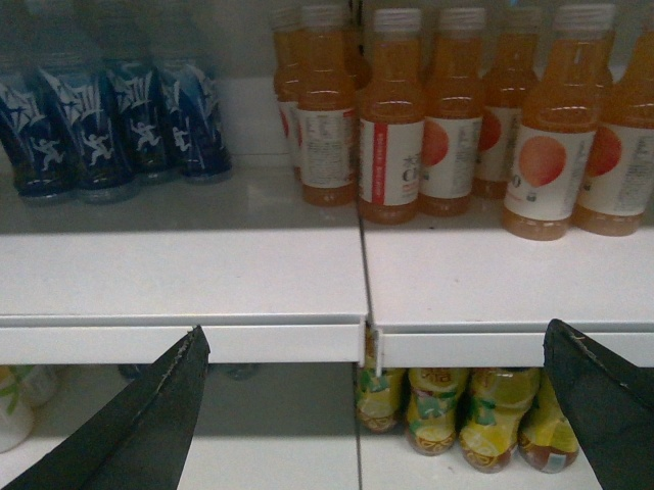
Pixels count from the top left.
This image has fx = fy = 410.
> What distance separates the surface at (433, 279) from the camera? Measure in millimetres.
By my estimate, the surface at (433, 279) is 349mm from the camera.
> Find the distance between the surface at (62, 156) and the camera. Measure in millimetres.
The z-distance from the camera to the surface at (62, 156) is 474mm.
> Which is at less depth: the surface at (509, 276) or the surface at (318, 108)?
Weighing the surface at (509, 276) against the surface at (318, 108) for camera distance, the nearer is the surface at (509, 276).
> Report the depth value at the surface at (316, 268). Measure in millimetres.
The surface at (316, 268) lies at roughly 357mm from the camera.
